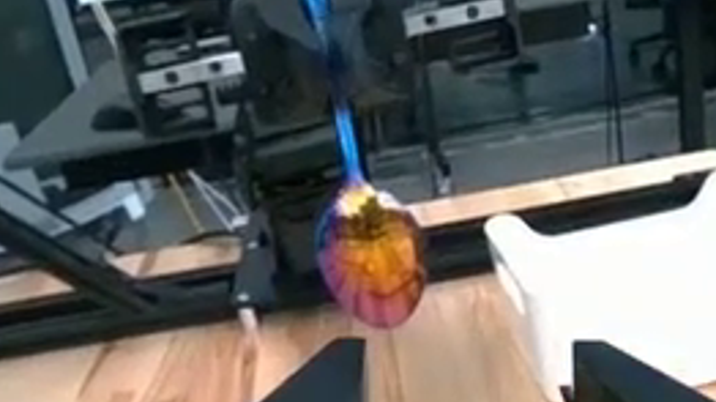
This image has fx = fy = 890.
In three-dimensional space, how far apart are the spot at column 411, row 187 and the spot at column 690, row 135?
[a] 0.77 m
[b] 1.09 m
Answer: [b]
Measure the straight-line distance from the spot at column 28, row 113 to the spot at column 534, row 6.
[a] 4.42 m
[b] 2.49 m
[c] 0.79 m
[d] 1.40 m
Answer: [d]
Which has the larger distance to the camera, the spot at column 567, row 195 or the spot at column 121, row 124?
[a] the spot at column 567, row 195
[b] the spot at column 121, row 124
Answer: [b]
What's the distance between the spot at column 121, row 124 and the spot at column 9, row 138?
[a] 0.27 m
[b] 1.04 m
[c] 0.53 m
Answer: [b]
